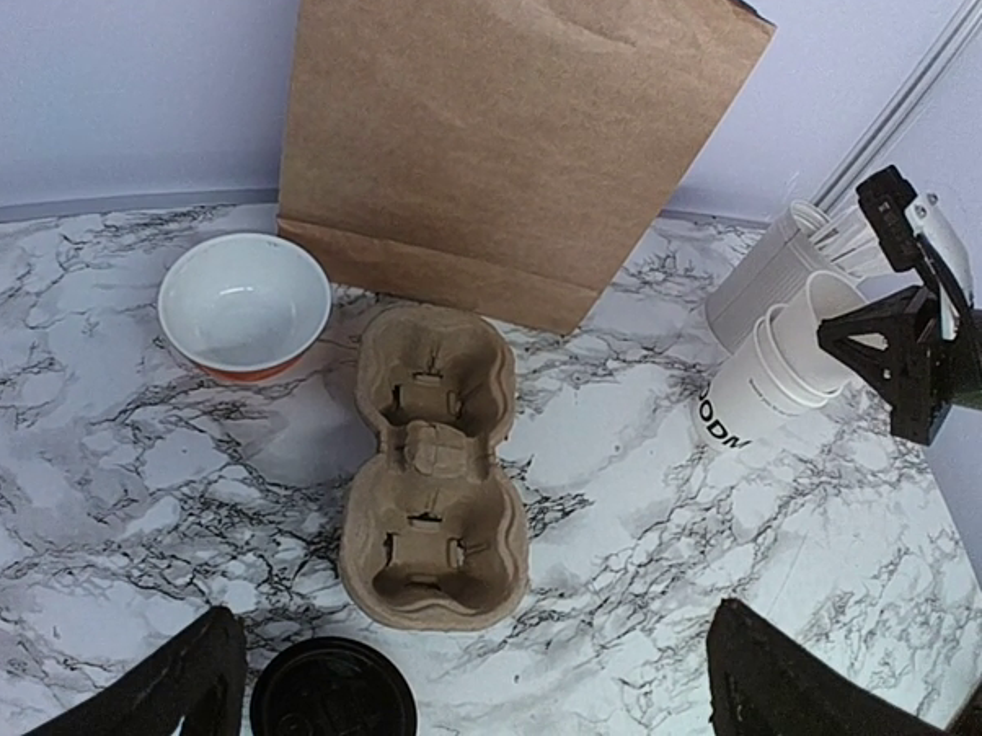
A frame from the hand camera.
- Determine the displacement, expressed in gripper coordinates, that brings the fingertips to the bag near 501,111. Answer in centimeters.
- Using the gripper's own axes, the move from the fingertips to the bag near 501,111 is 1.7 cm to the right, 9.1 cm up and 27.0 cm forward.
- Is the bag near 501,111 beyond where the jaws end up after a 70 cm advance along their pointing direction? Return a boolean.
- false
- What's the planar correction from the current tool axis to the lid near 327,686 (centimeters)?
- The in-plane displacement from the gripper axis to the lid near 327,686 amounts to 7.9 cm to the left and 18.2 cm down.
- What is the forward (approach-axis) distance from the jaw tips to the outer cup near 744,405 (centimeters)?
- Estimated 30.3 cm.
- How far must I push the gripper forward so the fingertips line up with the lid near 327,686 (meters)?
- About 0.095 m.
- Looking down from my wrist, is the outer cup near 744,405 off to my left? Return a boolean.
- false
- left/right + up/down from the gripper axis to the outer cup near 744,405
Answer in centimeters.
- Aligning the claw with the outer cup near 744,405 in the gripper's frame takes 22.7 cm to the right and 12.6 cm down.
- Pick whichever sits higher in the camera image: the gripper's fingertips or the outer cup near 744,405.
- The outer cup near 744,405 is higher in the camera image.
